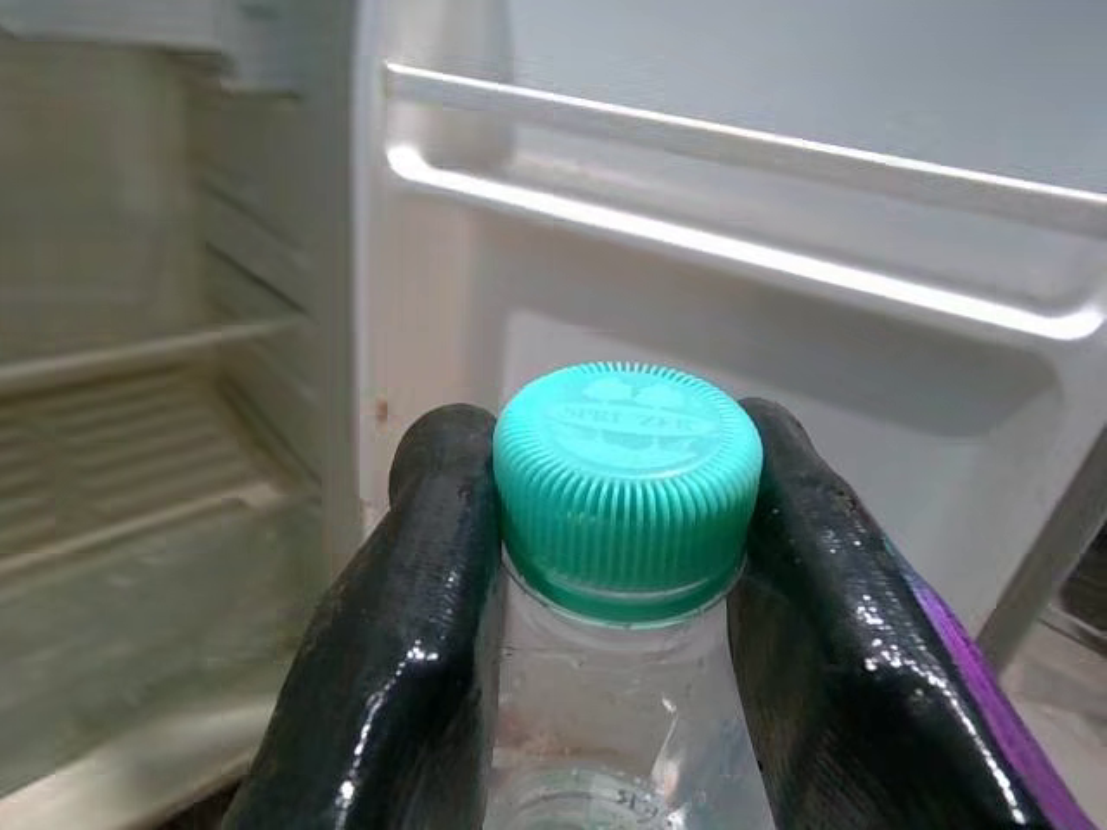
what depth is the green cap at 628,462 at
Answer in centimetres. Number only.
7.2

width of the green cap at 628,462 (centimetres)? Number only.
2.7

